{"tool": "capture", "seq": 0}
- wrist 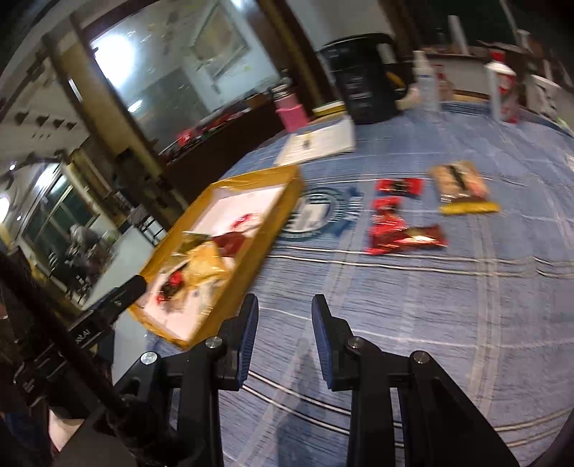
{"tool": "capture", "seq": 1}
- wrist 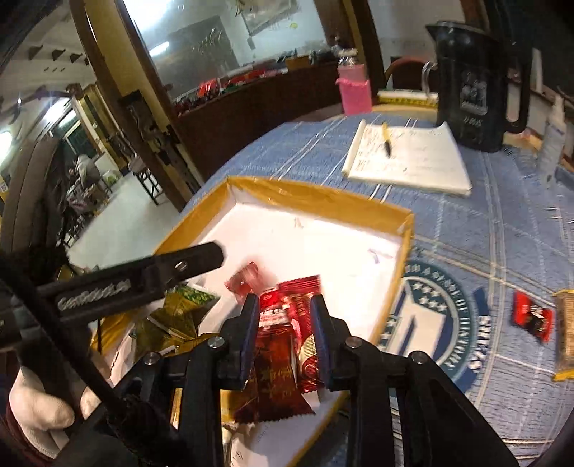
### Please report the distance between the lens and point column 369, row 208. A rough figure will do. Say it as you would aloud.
One hundred eighty-four millimetres.

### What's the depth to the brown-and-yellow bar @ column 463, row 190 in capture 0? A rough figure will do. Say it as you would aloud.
One hundred eighty-nine millimetres.

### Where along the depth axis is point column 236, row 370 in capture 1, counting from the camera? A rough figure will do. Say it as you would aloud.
Sixty-nine millimetres.

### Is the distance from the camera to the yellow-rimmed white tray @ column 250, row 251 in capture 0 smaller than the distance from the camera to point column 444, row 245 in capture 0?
No.

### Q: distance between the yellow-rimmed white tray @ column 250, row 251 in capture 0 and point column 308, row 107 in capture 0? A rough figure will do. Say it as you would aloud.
One thousand six hundred ninety-four millimetres.

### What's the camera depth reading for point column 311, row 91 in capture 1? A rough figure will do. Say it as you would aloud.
One thousand one hundred nine millimetres.

